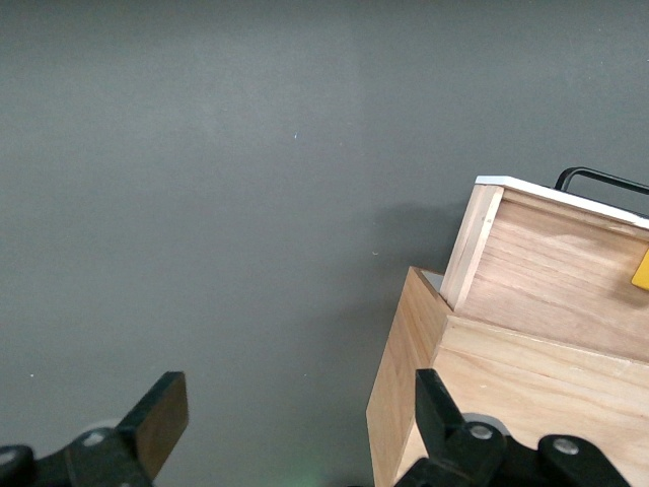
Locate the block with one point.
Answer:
(641,272)

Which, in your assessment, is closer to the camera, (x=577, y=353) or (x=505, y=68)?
(x=577, y=353)

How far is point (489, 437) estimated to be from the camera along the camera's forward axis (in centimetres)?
10.2

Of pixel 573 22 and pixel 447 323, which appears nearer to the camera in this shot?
pixel 447 323

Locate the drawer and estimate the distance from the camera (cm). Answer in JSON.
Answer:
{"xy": [557, 274], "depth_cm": 44.5}

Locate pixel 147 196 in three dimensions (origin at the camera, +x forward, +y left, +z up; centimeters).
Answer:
(58.2, 26.8, 7.7)

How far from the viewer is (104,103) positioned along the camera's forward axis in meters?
0.554

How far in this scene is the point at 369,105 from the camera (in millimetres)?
547

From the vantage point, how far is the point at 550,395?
40.1cm

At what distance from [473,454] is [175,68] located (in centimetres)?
59.1

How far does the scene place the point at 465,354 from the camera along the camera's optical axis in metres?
0.393

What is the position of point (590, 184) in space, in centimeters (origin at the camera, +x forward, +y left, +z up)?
(56.2, -38.0, 9.2)

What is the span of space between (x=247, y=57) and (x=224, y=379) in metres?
0.495

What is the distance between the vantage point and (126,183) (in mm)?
578

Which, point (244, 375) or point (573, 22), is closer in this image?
point (573, 22)

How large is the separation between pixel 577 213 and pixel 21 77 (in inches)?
28.80

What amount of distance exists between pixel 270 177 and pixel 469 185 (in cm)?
28.8

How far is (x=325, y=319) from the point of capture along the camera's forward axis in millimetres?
618

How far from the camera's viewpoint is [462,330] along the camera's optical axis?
38.7 cm
